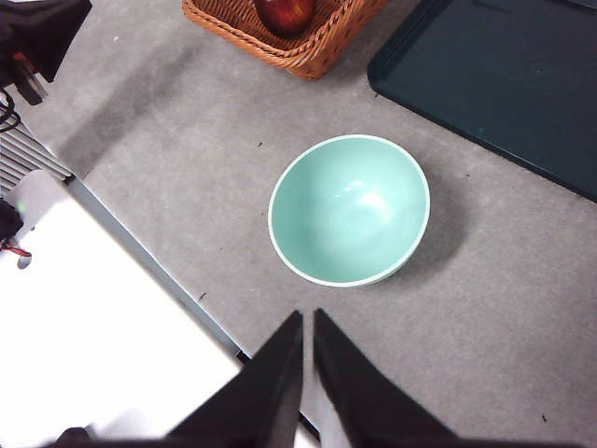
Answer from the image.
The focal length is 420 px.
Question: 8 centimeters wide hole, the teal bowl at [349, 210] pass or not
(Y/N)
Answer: N

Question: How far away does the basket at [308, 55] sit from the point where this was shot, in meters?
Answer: About 0.367 meters from the camera.

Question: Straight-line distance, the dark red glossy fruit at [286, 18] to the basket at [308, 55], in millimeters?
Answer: Around 85 millimeters.

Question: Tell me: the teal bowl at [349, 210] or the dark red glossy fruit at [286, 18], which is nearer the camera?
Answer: The teal bowl is closest.

